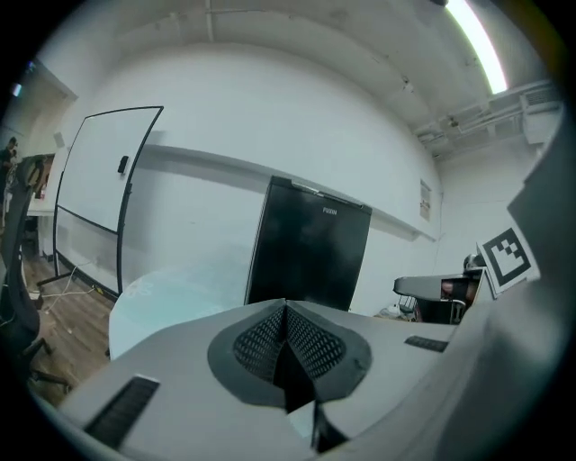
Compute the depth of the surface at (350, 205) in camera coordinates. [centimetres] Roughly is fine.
45 centimetres

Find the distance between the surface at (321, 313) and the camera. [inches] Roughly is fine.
3 inches

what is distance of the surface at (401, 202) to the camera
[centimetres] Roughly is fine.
125 centimetres

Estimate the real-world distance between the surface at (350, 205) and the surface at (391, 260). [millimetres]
1518 millimetres

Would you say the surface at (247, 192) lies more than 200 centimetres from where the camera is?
no

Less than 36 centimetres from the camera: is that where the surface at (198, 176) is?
no

